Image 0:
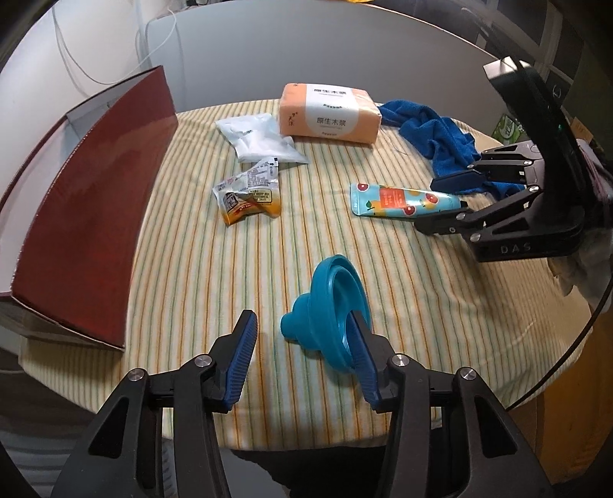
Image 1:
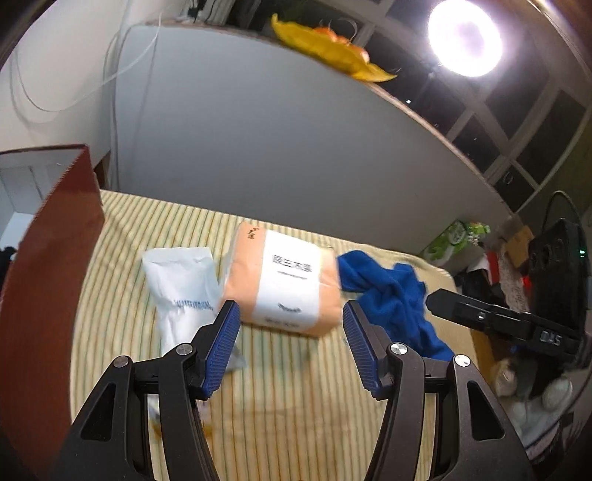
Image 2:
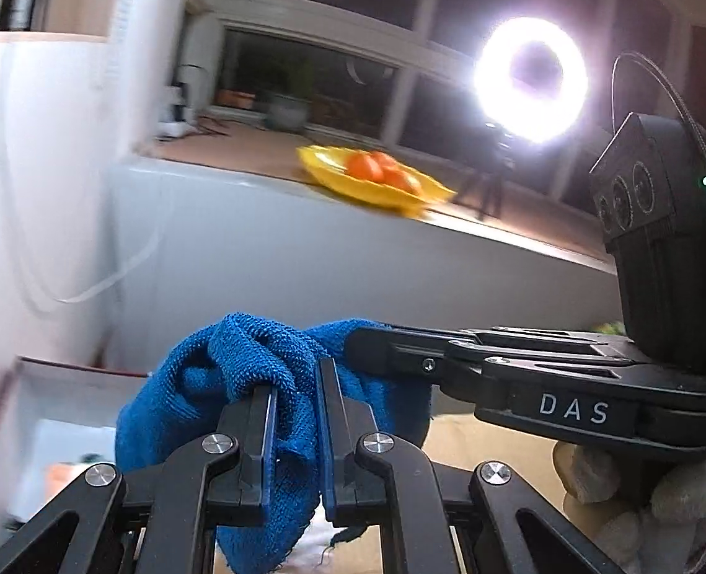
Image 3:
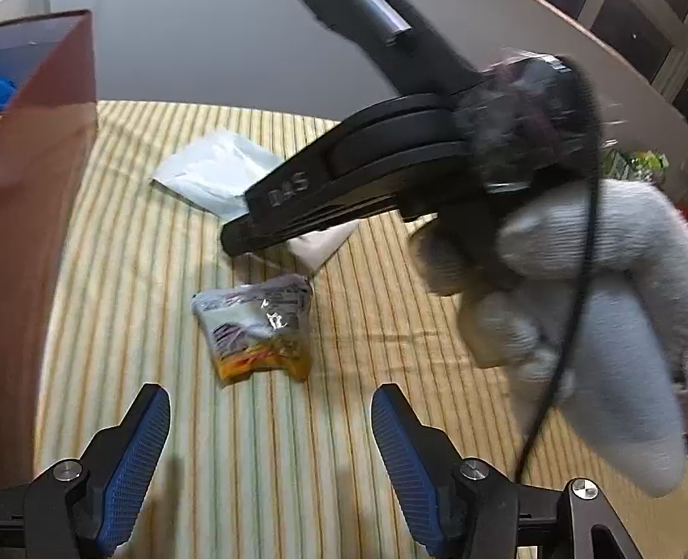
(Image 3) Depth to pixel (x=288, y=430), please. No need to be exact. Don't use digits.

Seventeen centimetres.

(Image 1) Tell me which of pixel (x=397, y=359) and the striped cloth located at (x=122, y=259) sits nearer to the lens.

Pixel (x=397, y=359).

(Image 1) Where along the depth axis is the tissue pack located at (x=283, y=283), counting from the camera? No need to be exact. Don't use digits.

Nineteen centimetres.

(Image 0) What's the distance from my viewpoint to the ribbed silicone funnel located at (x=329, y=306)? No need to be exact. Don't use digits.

Ten centimetres.

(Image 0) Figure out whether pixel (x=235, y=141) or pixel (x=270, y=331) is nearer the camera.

Pixel (x=270, y=331).

